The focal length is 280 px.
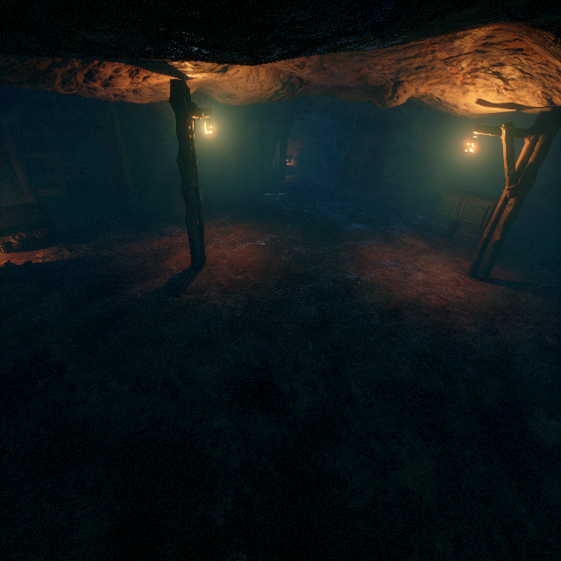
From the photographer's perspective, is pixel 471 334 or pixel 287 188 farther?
pixel 287 188

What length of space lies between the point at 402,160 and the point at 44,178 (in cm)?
1720

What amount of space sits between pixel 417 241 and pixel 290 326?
25.1 ft

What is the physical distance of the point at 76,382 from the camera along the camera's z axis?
15.4 ft

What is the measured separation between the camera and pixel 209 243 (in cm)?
1026

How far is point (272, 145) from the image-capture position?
18750mm

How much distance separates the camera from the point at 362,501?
3463 millimetres

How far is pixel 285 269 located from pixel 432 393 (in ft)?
16.6

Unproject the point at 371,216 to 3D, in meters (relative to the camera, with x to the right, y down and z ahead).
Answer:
(4.54, -3.18, 14.04)

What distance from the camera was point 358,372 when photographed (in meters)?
5.33

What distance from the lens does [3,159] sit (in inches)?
416

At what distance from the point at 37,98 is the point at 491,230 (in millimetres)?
15254

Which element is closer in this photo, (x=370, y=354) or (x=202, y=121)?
(x=370, y=354)

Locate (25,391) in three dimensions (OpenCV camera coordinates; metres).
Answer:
(-4.21, 1.83, 4.64)

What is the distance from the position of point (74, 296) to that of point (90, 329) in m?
1.57

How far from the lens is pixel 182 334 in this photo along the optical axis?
5.83 meters

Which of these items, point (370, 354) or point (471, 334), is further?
point (471, 334)

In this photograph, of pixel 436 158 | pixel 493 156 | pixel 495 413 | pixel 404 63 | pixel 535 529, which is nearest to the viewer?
pixel 535 529

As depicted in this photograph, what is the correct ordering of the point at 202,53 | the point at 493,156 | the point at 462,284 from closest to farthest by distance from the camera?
1. the point at 202,53
2. the point at 462,284
3. the point at 493,156

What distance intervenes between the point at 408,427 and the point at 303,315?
10.3 ft

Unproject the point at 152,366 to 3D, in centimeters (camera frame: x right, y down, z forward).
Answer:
(-233, 156, 508)

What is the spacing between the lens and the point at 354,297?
7648mm

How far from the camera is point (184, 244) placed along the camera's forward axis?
9.97 meters
